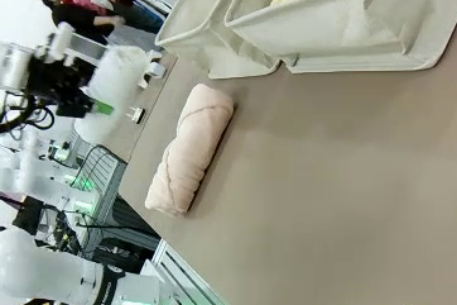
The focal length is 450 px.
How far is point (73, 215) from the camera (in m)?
2.09
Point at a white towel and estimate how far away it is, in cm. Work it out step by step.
Position in the image: (206, 113)
Endpoints: (162, 212), (217, 89)
Size in pixels = √((217 − 162)² + (212 − 89)²) = 135 px
Physical size ≈ 21.4 cm
Distance from the camera = focal length × physical size ÷ size in pixels = 450 × 21.4 ÷ 135 = 71.3 cm
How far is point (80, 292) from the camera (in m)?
0.95
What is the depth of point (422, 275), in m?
0.34
